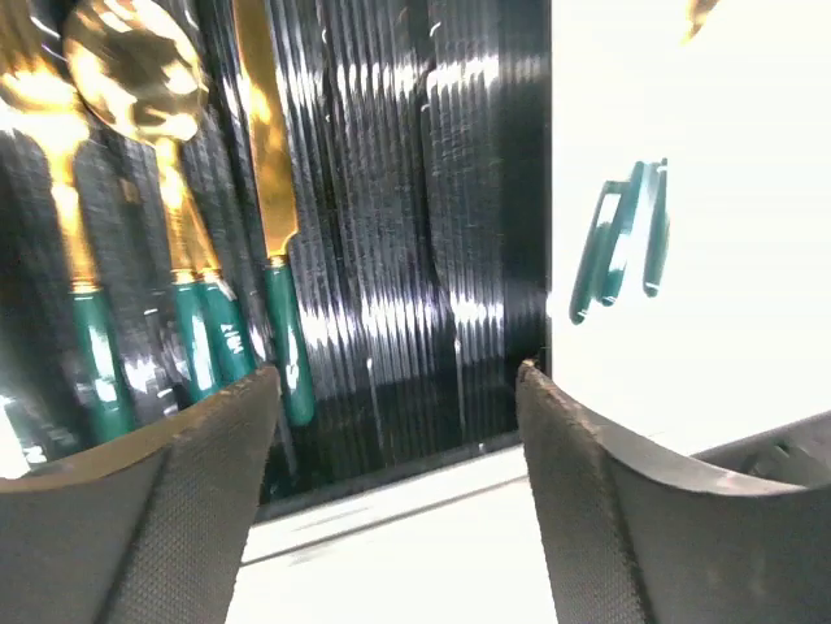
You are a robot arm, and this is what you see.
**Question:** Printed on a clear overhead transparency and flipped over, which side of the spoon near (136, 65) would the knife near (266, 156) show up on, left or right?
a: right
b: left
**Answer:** b

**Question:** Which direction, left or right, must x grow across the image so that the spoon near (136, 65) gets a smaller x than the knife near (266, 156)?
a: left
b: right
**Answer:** b

